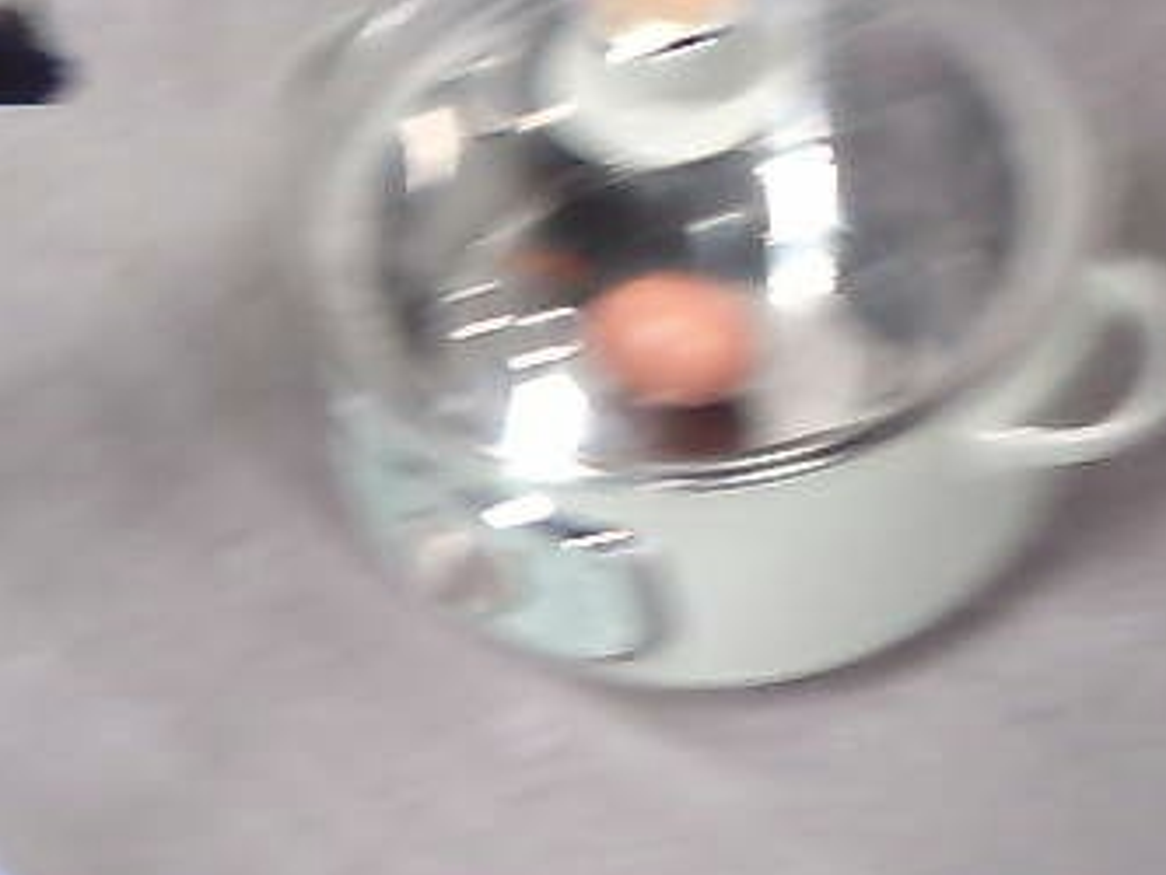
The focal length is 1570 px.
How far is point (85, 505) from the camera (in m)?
0.624
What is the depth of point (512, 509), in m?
0.447
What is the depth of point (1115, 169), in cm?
61.4
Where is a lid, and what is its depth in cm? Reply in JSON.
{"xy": [565, 239], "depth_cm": 59.2}
